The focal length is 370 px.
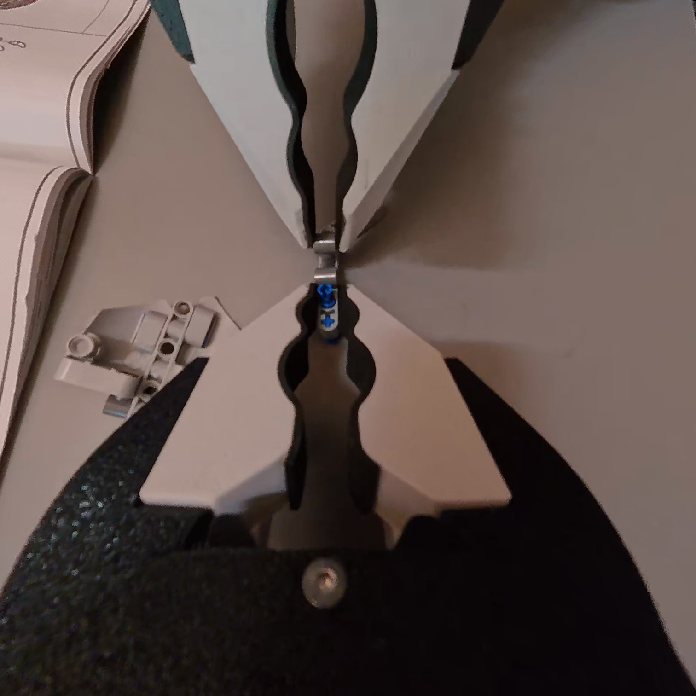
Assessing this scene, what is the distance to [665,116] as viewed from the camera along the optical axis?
18.0 cm

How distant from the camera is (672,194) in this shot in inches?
6.75

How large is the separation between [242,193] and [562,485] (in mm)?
155

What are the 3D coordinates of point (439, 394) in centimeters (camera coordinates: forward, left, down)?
(8.8, -2.1, 1.0)

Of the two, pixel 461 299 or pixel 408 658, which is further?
pixel 461 299

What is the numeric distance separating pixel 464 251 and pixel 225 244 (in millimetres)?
103

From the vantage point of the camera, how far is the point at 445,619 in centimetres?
4.9

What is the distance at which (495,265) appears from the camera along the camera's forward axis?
6.30 inches

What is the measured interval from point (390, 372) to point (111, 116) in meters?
0.18

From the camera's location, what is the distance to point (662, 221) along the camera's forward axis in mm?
168

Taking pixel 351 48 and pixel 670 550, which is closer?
pixel 670 550

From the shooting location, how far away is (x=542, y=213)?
0.545 ft

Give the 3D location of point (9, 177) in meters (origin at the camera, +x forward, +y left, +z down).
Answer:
(0.137, 0.136, -0.069)

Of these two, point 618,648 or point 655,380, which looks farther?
point 655,380

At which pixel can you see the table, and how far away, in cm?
[556,268], 16.1 cm

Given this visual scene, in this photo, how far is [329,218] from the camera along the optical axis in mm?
161

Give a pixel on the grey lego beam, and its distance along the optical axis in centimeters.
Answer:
(327, 266), 14.4 centimeters

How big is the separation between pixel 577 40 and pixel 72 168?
0.25m

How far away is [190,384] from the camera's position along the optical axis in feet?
0.28
